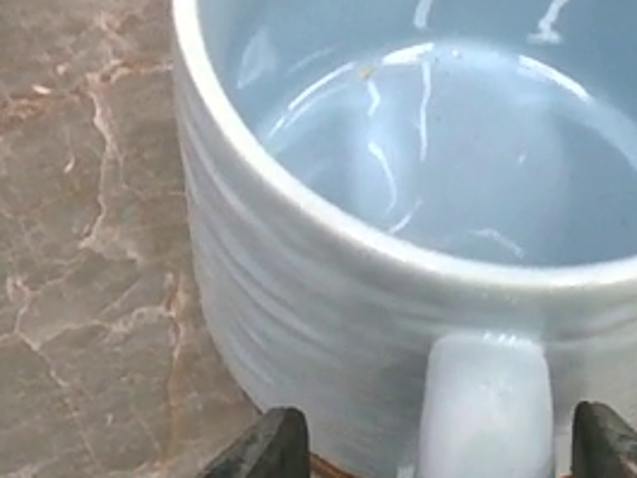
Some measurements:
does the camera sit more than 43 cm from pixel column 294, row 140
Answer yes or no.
No

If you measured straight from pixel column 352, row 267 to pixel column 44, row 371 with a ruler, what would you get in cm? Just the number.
11.6

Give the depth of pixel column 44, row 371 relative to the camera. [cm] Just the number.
22.0

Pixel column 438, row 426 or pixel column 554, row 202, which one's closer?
pixel column 438, row 426

